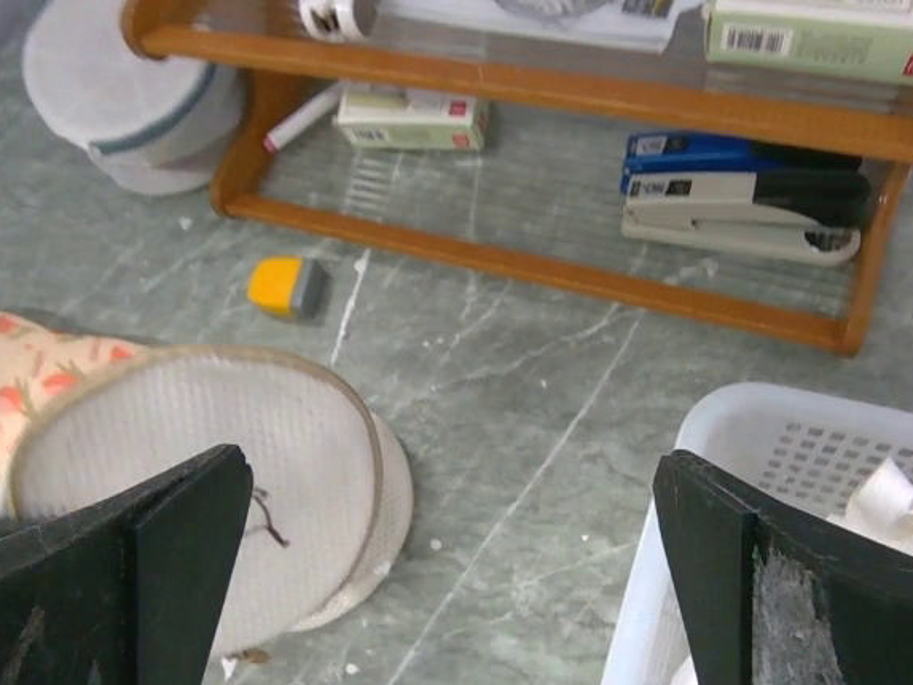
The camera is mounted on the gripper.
- Would rotating the camera to the right push the stapler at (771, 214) further from the centre of view?
= no
- Which way should the stapler be pushed to move it toward the middle of the photo, left or right?
= left
